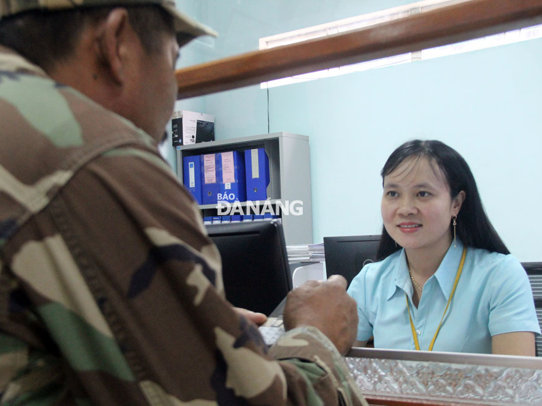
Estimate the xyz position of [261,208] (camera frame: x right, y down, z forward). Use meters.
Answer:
(-0.07, 0.04, 3.49)

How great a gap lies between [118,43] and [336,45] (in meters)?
0.32

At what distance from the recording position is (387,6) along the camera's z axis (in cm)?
352

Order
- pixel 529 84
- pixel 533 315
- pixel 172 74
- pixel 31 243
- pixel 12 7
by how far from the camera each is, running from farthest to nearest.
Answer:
pixel 529 84
pixel 533 315
pixel 172 74
pixel 12 7
pixel 31 243

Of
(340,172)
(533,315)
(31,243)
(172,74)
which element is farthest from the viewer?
(340,172)

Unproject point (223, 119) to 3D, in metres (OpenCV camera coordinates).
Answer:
(-0.39, -0.69, 4.05)

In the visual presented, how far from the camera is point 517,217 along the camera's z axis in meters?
3.09

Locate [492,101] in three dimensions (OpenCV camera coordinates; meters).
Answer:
(1.41, -0.65, 3.16)

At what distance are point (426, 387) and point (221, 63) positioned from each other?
1.81ft

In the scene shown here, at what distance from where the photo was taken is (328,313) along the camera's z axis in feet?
2.22

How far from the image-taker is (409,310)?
138 cm

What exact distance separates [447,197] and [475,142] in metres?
2.00

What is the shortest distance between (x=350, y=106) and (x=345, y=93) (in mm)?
115

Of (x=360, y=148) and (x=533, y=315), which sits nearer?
(x=533, y=315)

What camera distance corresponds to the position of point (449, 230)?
146 cm

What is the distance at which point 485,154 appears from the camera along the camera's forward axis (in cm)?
318

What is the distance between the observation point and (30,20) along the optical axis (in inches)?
19.0

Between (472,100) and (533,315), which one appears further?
(472,100)

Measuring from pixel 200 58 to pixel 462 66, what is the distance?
68.1 inches

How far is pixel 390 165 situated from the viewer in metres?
1.51

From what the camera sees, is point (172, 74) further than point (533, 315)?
No

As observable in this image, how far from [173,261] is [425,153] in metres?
1.21

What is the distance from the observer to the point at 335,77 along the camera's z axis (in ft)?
12.1
